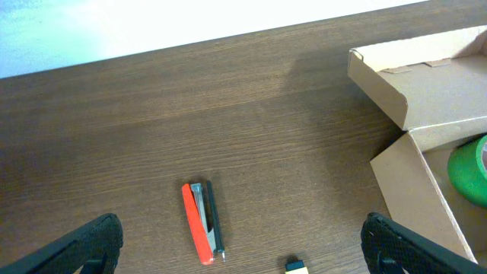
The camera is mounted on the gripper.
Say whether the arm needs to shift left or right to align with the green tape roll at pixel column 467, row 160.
right
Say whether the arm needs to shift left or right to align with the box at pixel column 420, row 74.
right
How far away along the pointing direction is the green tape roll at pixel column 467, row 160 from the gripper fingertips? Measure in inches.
7.5 in
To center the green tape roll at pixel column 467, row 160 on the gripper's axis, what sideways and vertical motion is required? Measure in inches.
11.0 in right / 3.5 in down
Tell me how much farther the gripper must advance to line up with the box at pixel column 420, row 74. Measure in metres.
0.273 m
